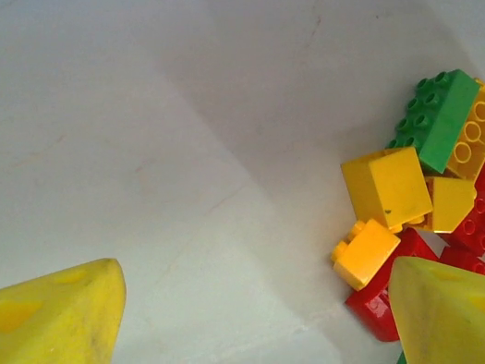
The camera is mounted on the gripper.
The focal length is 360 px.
Taking the green brick at [438, 110] as the reference point, is the yellow brick at [357, 258] to the right or to the left in the picture? Answer: Left.
To get to the green brick at [438, 110], does the yellow brick at [357, 258] need to travel up or down in the frame? Answer: Up.
Would the gripper's fingertips be past the yellow brick at [357, 258] after a 5 cm push forward? True or false? Answer: False.
